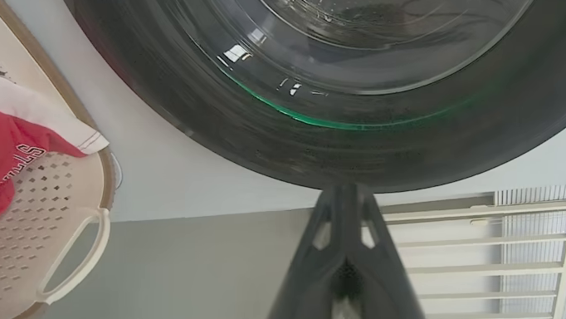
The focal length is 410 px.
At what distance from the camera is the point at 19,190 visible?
48.2 cm

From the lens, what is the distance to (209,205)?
0.510m

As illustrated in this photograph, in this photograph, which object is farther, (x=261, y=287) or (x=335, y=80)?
(x=261, y=287)

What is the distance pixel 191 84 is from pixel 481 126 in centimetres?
25.3

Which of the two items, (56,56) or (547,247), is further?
(547,247)

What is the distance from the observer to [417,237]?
5.056 ft

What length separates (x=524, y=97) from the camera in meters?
0.306

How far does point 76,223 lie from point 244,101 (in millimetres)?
222

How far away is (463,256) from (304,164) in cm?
136.8

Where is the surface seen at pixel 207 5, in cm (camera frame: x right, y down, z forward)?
(-6.5, -13.3, 35.2)

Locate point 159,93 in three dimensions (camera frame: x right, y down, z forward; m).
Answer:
(-0.106, -0.058, 0.366)

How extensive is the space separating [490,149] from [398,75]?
0.343 feet

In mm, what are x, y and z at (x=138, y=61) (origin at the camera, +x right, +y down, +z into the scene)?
(-120, -82, 353)

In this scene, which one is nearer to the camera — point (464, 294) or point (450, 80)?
point (450, 80)

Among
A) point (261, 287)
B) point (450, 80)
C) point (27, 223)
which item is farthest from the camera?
point (261, 287)

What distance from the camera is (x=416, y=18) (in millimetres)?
342

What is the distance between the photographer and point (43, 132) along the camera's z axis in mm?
427

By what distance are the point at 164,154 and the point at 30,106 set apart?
0.132 m

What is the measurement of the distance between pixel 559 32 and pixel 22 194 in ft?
1.795

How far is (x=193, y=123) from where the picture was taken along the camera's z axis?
379mm

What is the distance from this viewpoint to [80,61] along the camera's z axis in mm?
413

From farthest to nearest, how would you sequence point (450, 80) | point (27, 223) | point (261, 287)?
point (261, 287) → point (27, 223) → point (450, 80)

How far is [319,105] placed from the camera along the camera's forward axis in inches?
14.33
